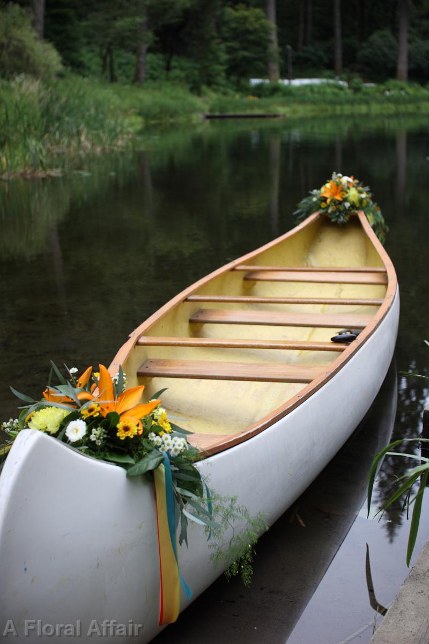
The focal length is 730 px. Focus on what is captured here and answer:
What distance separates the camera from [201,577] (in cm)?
213

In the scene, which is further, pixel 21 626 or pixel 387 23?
pixel 387 23

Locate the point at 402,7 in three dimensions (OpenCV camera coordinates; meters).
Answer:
(10.42, -17.35, 40.59)

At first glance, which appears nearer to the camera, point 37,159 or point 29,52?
point 37,159

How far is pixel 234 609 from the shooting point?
2.29 metres

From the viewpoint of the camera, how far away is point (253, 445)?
2.22m

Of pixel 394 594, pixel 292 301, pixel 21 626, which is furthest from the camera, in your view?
pixel 292 301

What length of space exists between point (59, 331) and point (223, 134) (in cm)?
1711

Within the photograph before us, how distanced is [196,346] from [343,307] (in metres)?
1.45

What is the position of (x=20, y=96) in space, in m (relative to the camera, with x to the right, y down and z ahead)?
(-3.06, -3.54, 11.55)

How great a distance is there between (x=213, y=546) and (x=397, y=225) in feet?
22.4

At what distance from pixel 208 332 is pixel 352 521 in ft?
5.14

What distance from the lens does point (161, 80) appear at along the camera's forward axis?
3178cm

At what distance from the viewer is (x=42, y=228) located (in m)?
8.51

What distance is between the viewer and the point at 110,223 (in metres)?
8.87

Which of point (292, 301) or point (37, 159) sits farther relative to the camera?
point (37, 159)

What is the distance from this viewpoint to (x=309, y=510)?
9.34 feet

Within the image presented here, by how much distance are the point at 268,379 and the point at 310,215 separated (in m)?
3.37

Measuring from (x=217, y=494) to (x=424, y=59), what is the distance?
4596 centimetres

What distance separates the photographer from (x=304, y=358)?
3883 mm

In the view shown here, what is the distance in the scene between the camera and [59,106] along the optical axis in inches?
497

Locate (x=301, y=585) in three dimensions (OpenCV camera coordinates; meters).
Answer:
(0.29, 0.86, 2.40)

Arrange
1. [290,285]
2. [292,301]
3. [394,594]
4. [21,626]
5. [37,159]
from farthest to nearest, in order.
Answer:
[37,159] > [290,285] > [292,301] > [394,594] > [21,626]
